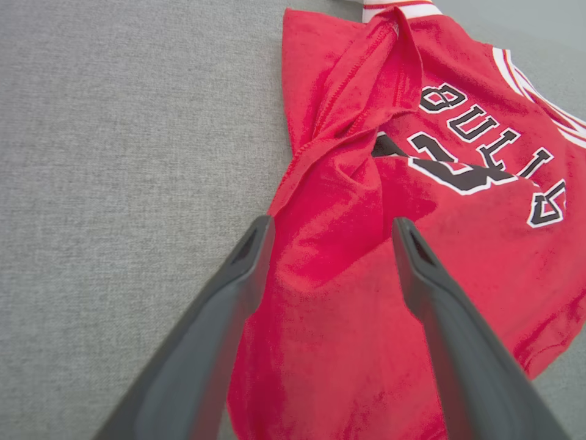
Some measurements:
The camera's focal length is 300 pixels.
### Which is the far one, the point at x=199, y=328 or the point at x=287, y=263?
the point at x=287, y=263

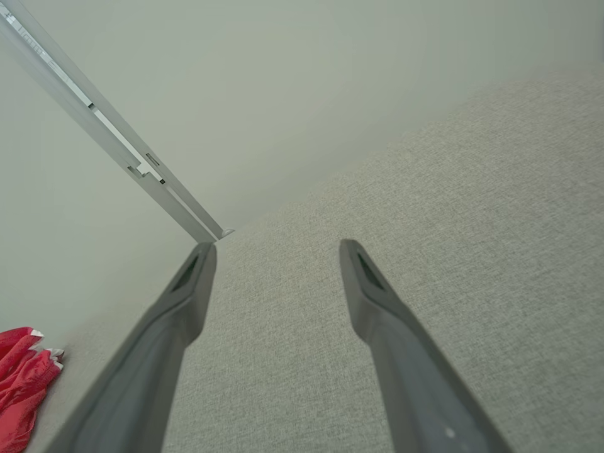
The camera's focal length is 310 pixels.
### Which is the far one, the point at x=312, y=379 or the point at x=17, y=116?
the point at x=17, y=116

